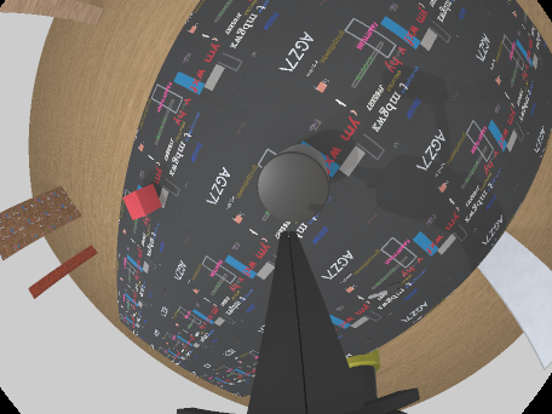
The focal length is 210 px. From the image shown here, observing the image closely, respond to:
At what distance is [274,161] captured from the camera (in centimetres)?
13.9

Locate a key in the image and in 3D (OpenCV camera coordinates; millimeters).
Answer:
[390,291], at (163, 121, 246)

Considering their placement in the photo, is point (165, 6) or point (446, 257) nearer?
point (446, 257)

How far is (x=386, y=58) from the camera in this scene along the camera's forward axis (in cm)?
15.3

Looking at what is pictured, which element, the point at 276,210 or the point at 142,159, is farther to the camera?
the point at 142,159

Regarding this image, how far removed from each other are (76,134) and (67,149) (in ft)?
1.180

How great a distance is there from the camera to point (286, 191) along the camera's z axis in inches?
5.73

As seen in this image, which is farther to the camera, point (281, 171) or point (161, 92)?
point (161, 92)

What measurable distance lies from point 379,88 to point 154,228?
36.6 cm

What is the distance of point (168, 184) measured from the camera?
259 millimetres

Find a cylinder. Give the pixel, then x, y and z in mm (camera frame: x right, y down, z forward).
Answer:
(294,184), at (13, -16, 142)

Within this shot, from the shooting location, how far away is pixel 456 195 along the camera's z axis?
7.27 inches

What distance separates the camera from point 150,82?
94.4 cm

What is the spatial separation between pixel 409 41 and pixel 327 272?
300 millimetres

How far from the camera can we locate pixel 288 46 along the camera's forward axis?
16.9 cm

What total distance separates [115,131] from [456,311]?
3050mm

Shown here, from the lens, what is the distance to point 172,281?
33.5 centimetres

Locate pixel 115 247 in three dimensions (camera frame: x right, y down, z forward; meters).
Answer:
(-1.584, 0.425, 1.583)

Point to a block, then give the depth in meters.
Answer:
[142,201], 0.240 meters

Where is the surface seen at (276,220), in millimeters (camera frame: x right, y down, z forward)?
(1, 17, 244)
